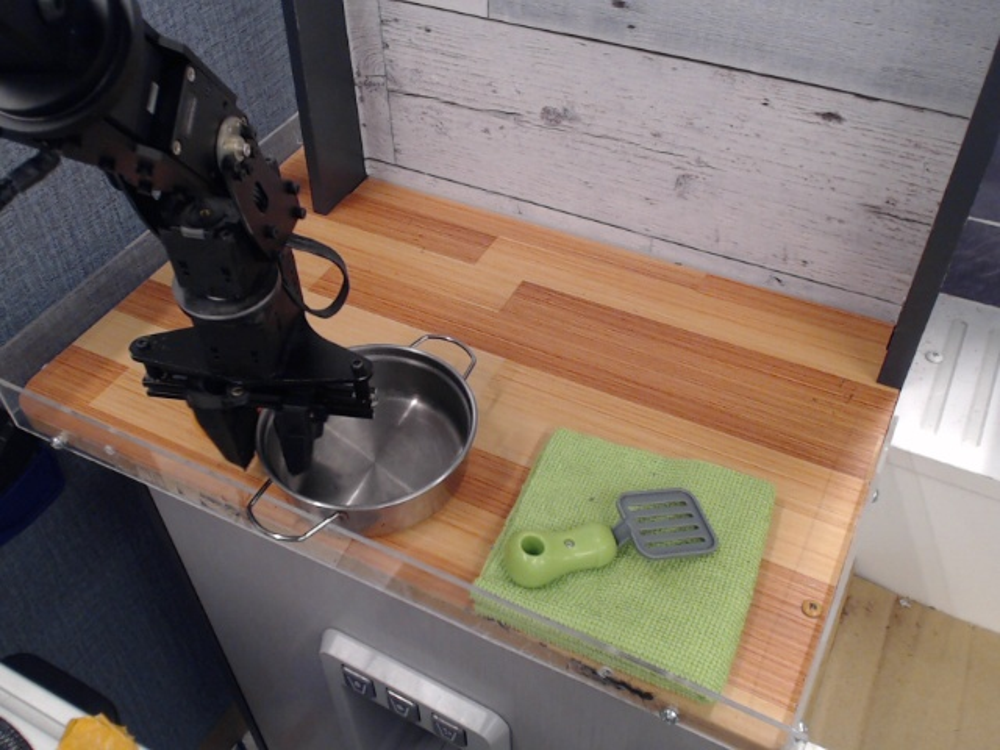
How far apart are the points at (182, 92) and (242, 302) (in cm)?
9.3
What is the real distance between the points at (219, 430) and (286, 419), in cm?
3.5
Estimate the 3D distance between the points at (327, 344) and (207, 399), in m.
0.06
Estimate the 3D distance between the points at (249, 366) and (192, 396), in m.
0.04
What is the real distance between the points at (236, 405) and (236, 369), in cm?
4.1
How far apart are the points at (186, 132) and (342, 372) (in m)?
0.13
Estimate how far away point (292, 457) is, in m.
0.42
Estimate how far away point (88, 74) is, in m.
0.23
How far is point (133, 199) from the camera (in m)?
0.33
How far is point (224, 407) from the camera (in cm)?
40.7
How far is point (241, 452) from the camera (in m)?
0.43
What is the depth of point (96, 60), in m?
0.23
